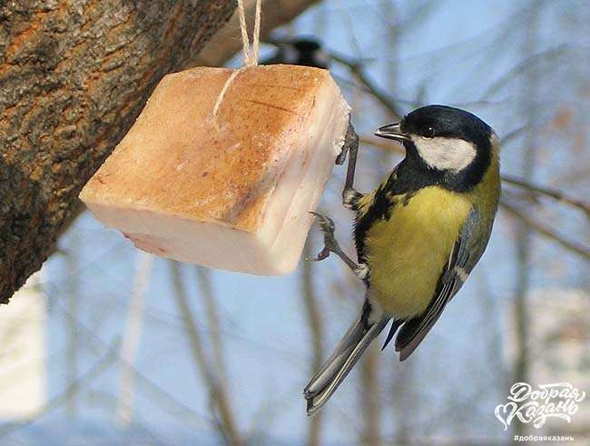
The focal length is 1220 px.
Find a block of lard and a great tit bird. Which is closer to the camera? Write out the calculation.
Block of lard: at (225, 167), depth ≈ 41.7 cm
Great tit bird: at (413, 233), depth ≈ 52.0 cm
Comparison: 41.7 < 52.0
Answer: block of lard
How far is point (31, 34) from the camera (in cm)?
42.4
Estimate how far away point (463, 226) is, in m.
0.520
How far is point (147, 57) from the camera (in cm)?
45.5
